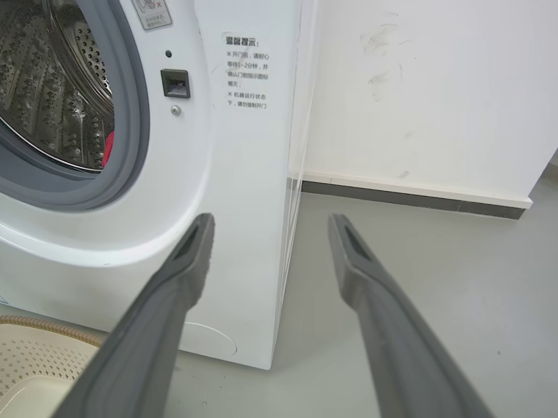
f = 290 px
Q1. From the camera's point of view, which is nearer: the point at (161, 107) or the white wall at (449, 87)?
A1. When the point at (161, 107) and the white wall at (449, 87) are compared by distance to the camera, the closer is the point at (161, 107).

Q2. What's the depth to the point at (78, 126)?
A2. The z-distance from the camera to the point at (78, 126) is 59.4 centimeters.

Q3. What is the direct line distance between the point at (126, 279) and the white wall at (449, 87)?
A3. Measured in 3D, the distance from the point at (126, 279) to the white wall at (449, 87) is 83.1 centimeters.

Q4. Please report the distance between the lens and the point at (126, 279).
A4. The distance from the camera to the point at (126, 279) is 38.6 centimeters.

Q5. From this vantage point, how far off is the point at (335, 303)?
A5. The distance between the camera and the point at (335, 303) comes out to 63.6 centimeters.

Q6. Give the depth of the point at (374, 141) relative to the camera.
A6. Measured from the camera, the point at (374, 141) is 84.4 centimeters away.

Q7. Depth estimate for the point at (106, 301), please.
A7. The camera sees the point at (106, 301) at a depth of 43.6 centimeters.

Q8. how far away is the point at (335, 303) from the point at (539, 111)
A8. The point at (539, 111) and the point at (335, 303) sit about 71.0 centimeters from each other.

